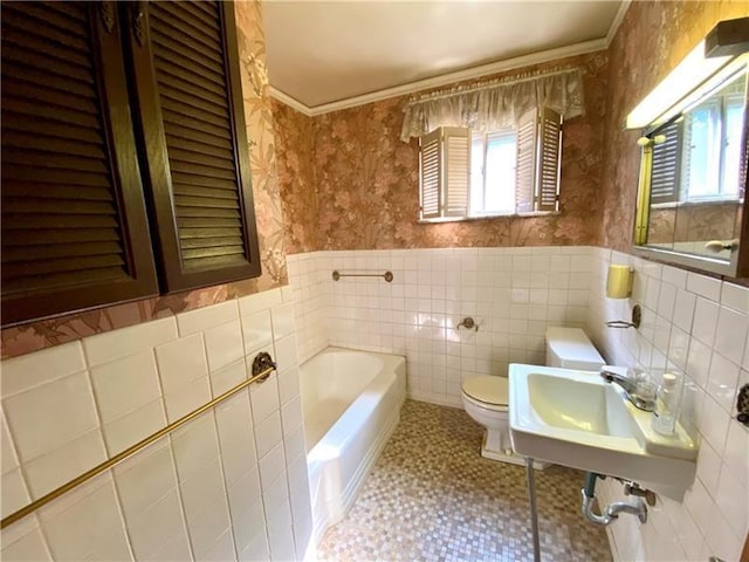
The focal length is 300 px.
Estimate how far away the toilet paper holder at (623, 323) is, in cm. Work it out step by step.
Opposite edges: (607, 326), (640, 306)
Actual size ≈ 15.7 cm
Size in the image = √((640 − 607)² + (326 − 306)²) = 39 px
Distance from the camera = focal length × actual size ÷ size in the image = 300 × 15.7 ÷ 39 = 120.8 cm
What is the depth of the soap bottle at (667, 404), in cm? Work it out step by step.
Opposite edges: (670, 372), (663, 435)
Actual size ≈ 18.6 cm
Size in the image = √((670 − 663)² + (435 − 372)²) = 63 px
Distance from the camera = focal length × actual size ÷ size in the image = 300 × 18.6 ÷ 63 = 88.6 cm
